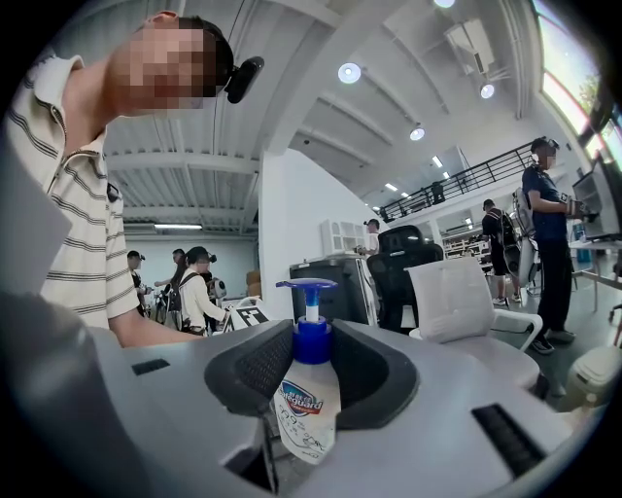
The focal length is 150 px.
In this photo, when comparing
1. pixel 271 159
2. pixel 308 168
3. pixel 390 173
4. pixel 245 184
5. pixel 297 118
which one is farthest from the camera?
pixel 390 173

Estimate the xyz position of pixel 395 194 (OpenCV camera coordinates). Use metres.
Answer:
(3.678, -2.443, 5.768)

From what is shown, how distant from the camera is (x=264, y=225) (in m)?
1.29

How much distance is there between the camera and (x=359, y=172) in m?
5.68

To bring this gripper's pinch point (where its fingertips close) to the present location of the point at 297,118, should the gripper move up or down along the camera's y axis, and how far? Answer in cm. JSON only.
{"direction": "up", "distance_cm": 124.3}

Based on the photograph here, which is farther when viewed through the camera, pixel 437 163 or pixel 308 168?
pixel 437 163

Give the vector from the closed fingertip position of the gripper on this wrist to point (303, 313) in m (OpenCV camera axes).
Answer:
(-0.063, 0.513, 1.126)

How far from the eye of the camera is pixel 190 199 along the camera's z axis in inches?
93.71

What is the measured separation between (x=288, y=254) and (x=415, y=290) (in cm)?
104.5

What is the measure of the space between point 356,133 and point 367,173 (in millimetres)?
1702

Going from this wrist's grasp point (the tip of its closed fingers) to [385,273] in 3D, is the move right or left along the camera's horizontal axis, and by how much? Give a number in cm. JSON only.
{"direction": "right", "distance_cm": 50.5}

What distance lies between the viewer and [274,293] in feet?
4.04

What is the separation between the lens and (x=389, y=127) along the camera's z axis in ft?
13.00

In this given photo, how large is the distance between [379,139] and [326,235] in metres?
4.86

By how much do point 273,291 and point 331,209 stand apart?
2190 mm

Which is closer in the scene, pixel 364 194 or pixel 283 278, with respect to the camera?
pixel 283 278

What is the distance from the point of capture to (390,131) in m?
4.11

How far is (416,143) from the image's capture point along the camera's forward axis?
3.95m

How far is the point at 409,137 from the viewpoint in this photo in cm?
397.4

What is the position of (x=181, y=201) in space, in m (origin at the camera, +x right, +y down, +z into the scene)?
(-2.633, -0.961, 2.320)

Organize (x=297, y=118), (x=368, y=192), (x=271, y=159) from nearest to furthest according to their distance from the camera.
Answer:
(x=297, y=118), (x=271, y=159), (x=368, y=192)

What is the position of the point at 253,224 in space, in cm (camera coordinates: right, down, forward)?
(-145.2, -62.5, 348.4)

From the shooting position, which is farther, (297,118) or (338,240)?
(338,240)

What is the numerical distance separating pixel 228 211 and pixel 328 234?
7.534 ft

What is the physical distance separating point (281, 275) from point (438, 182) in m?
5.79

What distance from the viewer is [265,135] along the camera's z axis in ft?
4.64

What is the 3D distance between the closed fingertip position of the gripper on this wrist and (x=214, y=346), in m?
0.07
